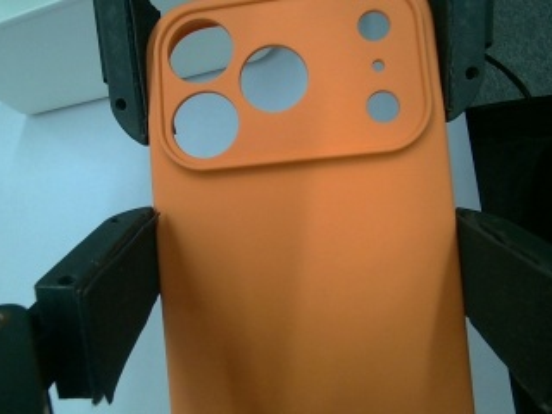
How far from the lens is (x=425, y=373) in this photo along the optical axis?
0.273ft

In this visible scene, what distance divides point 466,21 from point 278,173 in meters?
0.056

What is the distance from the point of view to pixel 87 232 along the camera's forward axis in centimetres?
27.8

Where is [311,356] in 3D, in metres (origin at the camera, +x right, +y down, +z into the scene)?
(0.008, 0.034, 0.084)

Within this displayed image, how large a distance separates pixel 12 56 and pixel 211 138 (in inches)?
6.50

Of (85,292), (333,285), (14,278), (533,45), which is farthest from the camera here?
(533,45)

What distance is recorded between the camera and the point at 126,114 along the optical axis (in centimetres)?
9.9

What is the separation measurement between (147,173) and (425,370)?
245 mm

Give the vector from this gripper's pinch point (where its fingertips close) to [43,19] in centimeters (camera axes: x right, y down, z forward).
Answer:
(-16.1, -13.3, 13.0)

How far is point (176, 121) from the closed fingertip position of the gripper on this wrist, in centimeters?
21.2

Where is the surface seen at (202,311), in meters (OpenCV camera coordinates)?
(-0.017, 0.024, 0.086)

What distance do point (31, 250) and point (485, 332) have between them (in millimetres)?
316

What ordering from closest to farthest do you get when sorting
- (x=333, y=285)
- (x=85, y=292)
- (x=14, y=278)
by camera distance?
(x=85, y=292)
(x=333, y=285)
(x=14, y=278)

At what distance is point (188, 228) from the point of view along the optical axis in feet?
0.286

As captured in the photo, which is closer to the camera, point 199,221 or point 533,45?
point 199,221

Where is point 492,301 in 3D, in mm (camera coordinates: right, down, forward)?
(42, 18, 74)

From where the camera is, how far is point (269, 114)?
0.087 meters

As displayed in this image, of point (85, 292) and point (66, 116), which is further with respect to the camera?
point (66, 116)

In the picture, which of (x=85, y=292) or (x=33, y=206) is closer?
(x=85, y=292)

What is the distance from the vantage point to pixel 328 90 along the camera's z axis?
0.087 metres

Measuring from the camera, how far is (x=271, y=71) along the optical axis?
282 millimetres

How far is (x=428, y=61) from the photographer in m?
0.087

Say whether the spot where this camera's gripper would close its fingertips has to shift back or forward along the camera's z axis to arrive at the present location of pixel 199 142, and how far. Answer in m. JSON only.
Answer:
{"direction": "forward", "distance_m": 0.164}

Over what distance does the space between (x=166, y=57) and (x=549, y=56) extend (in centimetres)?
111.1

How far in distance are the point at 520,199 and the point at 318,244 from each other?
263 millimetres

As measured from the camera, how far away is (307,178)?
86 mm

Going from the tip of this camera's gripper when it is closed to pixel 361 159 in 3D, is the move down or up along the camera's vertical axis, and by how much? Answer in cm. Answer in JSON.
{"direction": "up", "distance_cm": 1.8}
